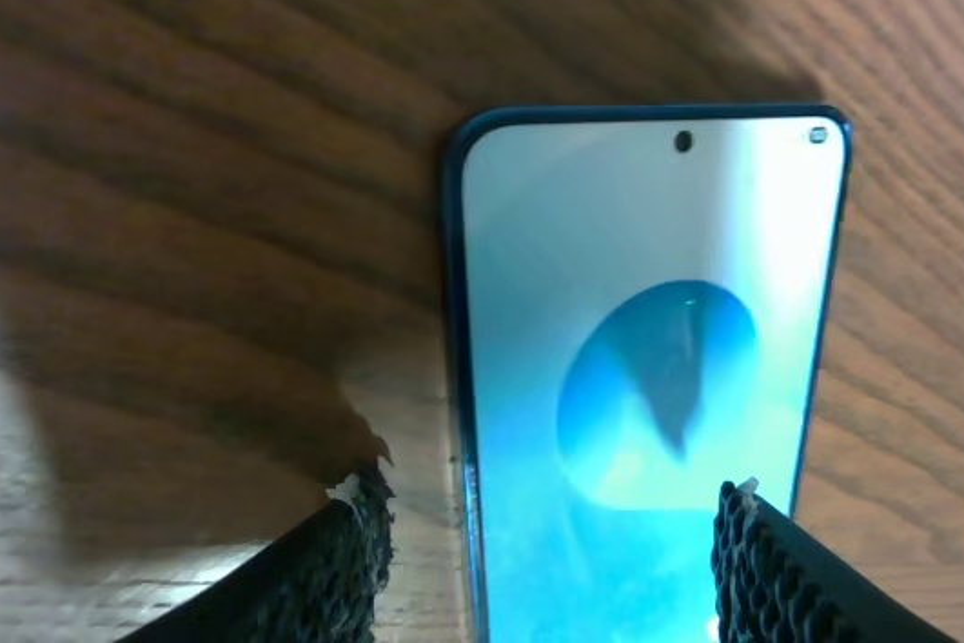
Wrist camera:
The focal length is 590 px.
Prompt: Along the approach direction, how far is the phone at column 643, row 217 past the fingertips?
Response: 20 millimeters

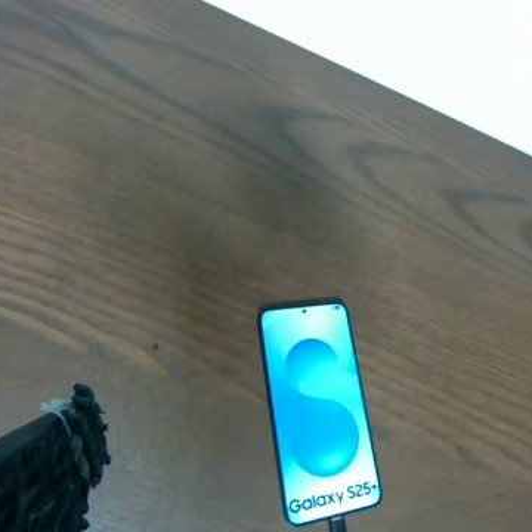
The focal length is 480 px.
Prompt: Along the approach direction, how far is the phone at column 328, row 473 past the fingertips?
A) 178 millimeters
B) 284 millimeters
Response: A

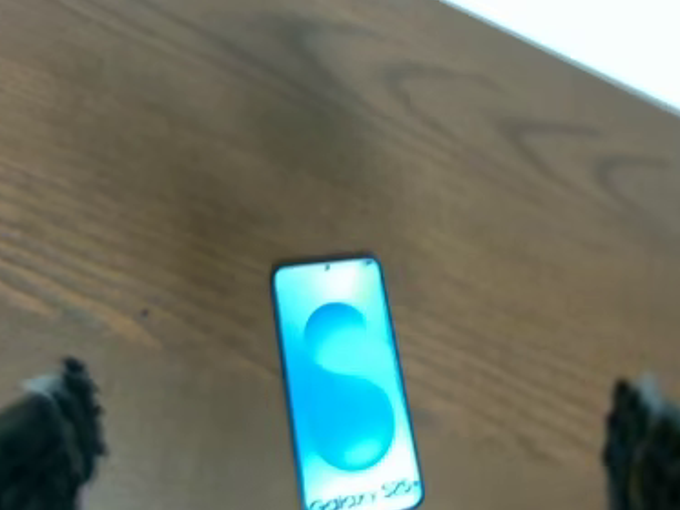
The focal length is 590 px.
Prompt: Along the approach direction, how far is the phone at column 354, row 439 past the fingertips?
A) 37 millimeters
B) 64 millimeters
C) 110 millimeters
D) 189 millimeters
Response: D

